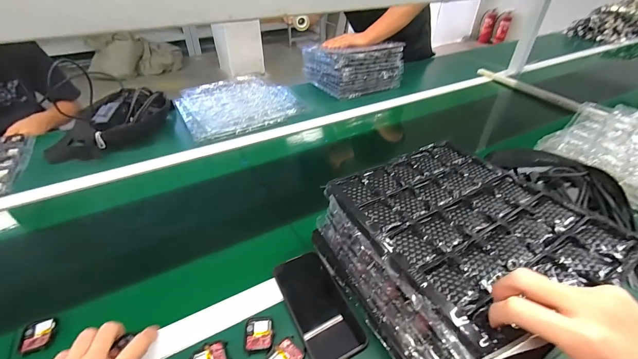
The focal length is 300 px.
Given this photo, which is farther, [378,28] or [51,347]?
[378,28]

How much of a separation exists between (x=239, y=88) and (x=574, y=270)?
36.86 inches

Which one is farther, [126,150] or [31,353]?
[126,150]

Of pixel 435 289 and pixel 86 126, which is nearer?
pixel 435 289

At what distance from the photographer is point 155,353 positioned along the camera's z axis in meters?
0.382

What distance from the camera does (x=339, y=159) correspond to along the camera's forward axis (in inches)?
61.09

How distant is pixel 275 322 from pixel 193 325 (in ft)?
0.378

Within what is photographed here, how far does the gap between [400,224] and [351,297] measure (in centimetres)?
13.6

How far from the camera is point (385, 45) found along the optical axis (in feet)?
3.387

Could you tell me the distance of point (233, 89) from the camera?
0.978 meters

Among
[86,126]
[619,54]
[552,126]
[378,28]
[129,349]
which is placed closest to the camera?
[129,349]

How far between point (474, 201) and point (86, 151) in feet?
2.657

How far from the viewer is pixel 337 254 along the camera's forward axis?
44.3 centimetres

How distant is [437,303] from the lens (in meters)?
0.294

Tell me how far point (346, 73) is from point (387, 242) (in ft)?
2.501

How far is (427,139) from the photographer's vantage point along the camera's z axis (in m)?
1.445

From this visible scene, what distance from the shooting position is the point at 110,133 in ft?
2.440

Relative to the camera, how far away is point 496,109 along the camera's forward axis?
52.23 inches

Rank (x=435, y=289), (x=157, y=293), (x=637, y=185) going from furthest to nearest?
(x=637, y=185) > (x=157, y=293) > (x=435, y=289)

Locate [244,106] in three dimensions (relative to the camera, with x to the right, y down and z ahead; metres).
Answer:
(-0.217, -0.211, 0.868)

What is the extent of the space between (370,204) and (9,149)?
0.908 meters

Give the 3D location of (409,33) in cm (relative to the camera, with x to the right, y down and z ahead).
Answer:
(42.0, -67.8, 138.9)

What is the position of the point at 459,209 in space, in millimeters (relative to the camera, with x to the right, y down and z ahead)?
(189, 40, 404)
